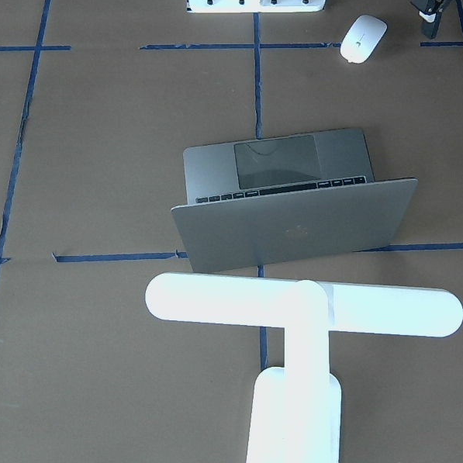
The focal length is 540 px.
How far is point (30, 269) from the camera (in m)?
0.809
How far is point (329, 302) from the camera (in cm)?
46.6
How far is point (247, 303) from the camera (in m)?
0.462
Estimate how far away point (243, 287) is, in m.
0.466
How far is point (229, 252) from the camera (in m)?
0.756
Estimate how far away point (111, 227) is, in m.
0.844
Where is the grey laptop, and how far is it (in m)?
(276, 201), 0.654 m
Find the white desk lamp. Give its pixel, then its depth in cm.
(295, 412), 42.2 cm
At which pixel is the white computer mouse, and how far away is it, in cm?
(363, 36), 98.6 cm
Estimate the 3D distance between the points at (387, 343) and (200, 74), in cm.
56.1
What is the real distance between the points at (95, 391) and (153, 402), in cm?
8.2
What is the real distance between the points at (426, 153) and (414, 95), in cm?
11.9
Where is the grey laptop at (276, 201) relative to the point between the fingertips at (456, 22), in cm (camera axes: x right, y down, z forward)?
-22.6, 22.4, -1.9
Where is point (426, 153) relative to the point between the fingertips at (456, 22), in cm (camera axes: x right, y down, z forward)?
2.2, 14.9, 25.0
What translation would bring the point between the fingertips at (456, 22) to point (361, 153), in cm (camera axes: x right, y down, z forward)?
-9.0, 14.8, 23.7
